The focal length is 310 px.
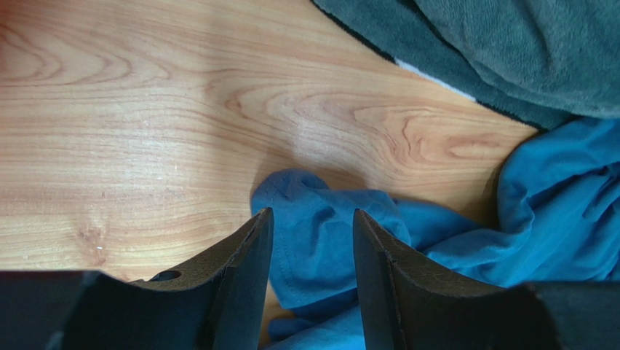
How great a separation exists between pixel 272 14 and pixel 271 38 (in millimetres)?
12

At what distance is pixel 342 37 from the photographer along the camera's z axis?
7.24 inches

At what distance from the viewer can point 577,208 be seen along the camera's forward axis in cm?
26.6

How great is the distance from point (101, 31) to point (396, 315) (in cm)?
17.7

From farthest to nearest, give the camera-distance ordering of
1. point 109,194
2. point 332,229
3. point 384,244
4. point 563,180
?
1. point 563,180
2. point 332,229
3. point 109,194
4. point 384,244

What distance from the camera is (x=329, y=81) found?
190 millimetres

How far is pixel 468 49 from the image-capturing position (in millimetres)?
170

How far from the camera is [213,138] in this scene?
7.11 inches

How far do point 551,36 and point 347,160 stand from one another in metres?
0.123

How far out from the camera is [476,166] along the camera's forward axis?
0.804ft

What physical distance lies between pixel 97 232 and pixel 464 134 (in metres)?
0.249

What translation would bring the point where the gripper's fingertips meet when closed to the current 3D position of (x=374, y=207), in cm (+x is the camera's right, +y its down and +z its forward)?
(3.5, -0.2, 2.9)

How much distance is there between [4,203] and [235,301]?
165 mm

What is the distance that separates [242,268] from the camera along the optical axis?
3.23 inches

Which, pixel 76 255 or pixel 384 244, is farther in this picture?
pixel 76 255

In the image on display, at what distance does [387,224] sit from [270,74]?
0.109 m

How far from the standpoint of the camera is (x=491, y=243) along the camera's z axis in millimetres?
211

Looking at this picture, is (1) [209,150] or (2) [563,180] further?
(2) [563,180]

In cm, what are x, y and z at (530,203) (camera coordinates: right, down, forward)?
(17.7, 2.1, 25.6)

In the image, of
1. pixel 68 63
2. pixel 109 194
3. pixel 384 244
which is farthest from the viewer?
pixel 109 194

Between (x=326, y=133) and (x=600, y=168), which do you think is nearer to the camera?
(x=326, y=133)

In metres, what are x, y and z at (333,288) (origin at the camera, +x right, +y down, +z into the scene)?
(0.013, 0.078, 0.223)

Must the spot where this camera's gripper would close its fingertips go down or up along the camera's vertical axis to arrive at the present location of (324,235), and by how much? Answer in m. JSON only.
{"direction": "down", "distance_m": 0.020}

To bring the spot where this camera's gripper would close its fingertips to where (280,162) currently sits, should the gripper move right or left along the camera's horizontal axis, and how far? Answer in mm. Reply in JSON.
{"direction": "left", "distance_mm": 20}

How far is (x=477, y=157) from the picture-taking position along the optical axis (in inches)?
9.53

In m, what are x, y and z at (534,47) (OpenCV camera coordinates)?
(0.110, -0.066, 0.156)

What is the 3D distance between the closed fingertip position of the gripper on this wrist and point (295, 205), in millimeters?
31
